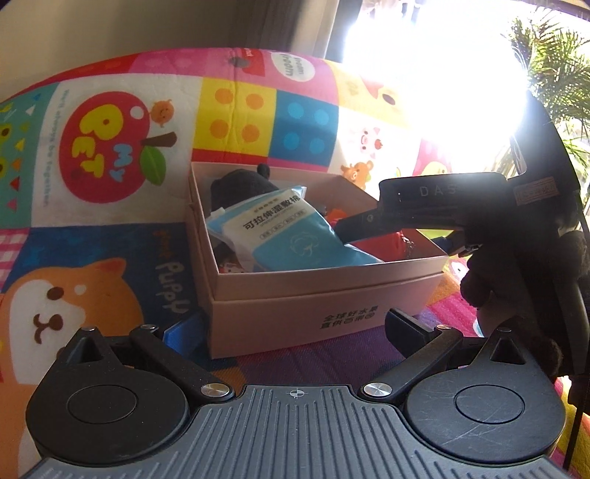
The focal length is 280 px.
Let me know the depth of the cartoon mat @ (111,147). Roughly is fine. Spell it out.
Ten inches
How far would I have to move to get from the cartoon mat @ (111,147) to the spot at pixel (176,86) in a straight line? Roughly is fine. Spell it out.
Four inches
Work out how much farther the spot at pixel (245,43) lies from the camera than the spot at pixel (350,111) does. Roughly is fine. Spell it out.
Fourteen inches
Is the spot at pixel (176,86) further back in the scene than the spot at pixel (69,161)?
Yep
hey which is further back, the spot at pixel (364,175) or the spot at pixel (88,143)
The spot at pixel (364,175)
